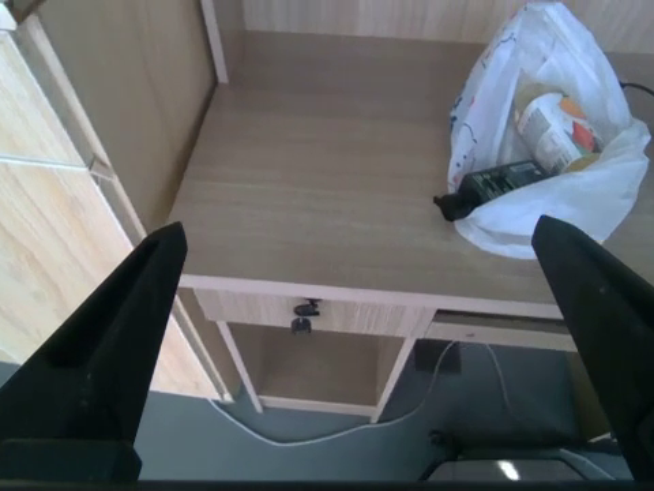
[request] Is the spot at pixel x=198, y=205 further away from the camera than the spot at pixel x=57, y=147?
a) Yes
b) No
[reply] a)
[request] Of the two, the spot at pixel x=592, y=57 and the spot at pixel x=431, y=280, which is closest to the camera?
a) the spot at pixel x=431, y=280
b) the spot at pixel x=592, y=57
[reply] a)
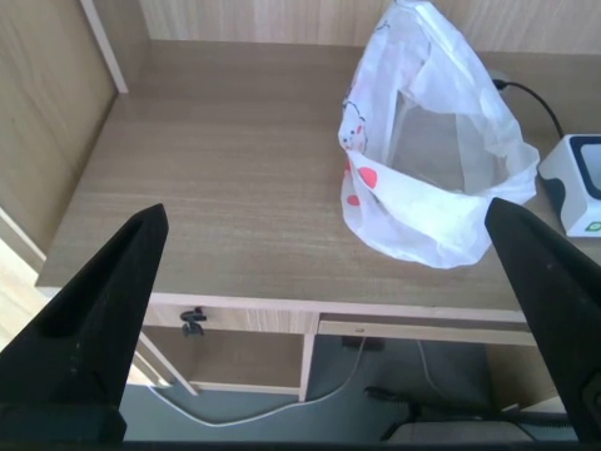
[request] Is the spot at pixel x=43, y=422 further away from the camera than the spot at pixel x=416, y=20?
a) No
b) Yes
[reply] a)
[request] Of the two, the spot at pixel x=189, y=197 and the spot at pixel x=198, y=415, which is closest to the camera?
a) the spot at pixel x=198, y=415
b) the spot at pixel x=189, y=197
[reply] b)
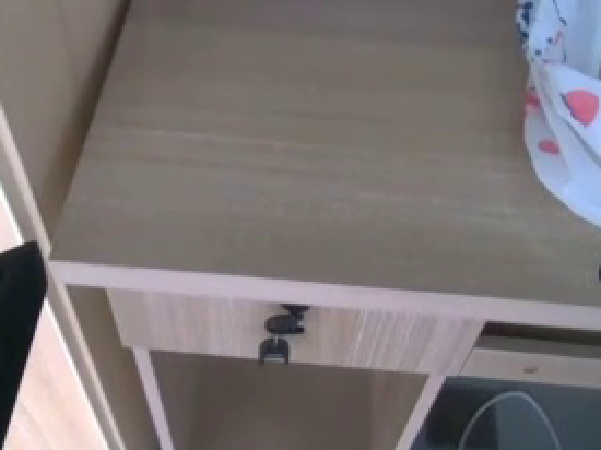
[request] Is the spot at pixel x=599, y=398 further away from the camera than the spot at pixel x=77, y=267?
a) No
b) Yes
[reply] b)
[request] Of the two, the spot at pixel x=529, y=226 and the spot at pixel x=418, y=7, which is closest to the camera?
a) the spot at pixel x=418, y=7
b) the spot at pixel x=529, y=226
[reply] b)
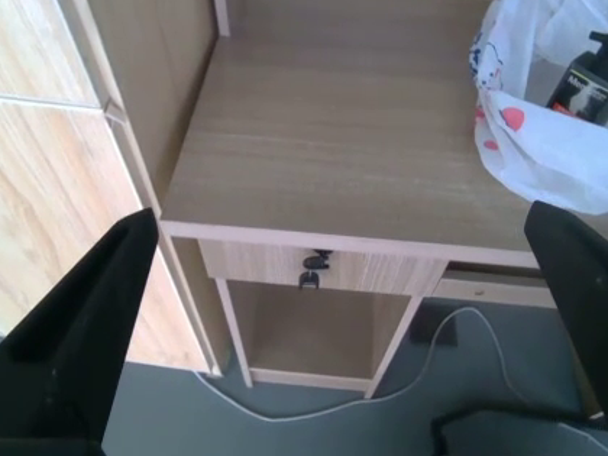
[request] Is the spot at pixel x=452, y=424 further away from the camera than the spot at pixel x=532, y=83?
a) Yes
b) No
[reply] a)
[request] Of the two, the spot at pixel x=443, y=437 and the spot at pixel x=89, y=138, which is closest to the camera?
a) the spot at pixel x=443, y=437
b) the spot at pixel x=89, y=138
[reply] b)
